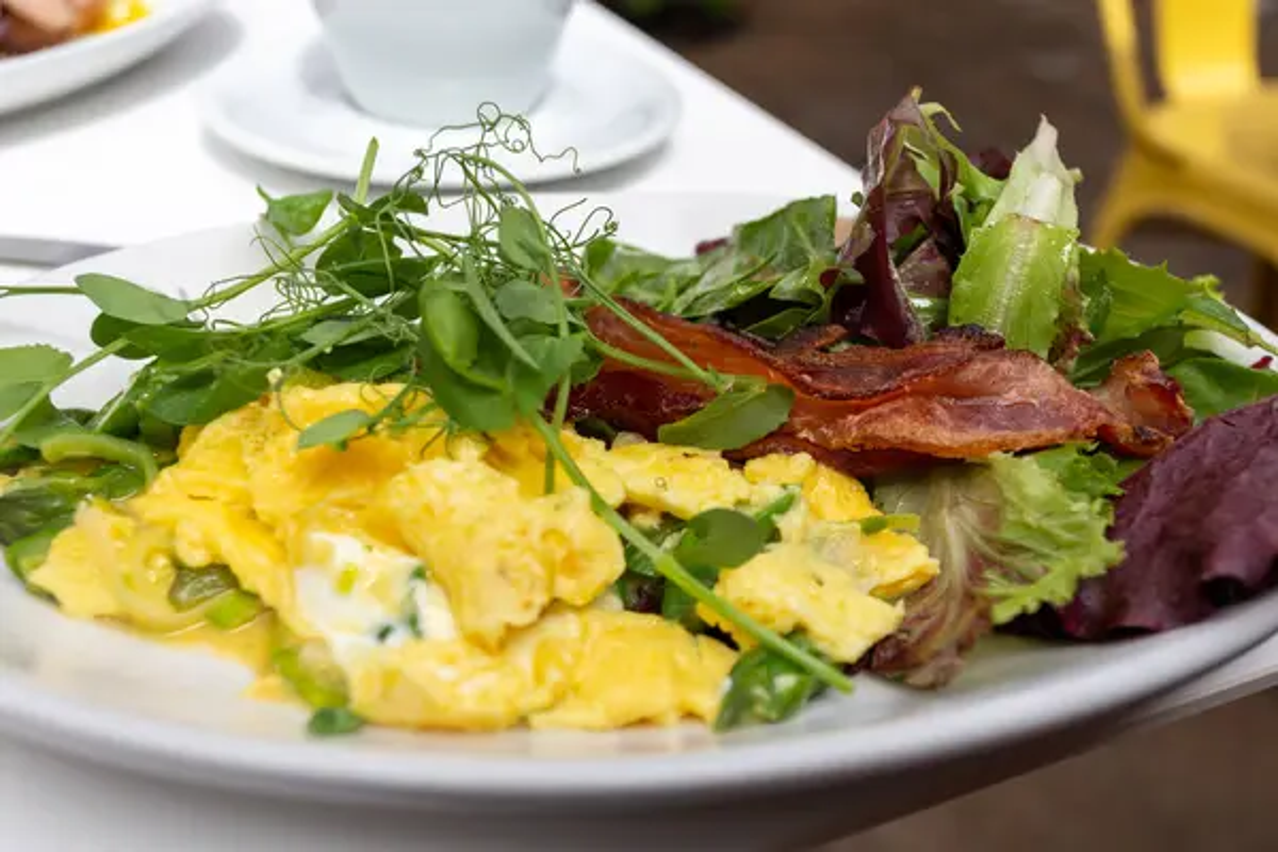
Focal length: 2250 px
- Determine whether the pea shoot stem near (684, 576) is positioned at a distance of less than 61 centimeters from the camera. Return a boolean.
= true
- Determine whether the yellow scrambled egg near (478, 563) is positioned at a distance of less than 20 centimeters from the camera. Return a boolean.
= false
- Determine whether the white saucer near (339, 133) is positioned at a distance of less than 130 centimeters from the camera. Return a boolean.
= true
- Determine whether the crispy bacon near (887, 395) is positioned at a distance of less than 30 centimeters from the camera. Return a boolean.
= false
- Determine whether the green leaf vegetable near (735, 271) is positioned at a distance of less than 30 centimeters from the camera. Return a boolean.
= false
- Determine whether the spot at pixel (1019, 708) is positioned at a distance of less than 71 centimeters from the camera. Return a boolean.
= true
